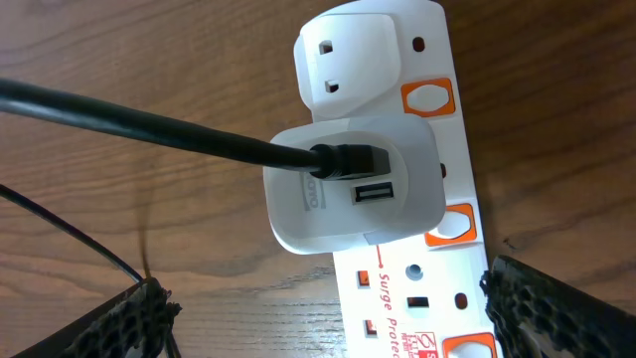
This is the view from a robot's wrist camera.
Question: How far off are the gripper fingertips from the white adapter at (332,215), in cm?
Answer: 3.1

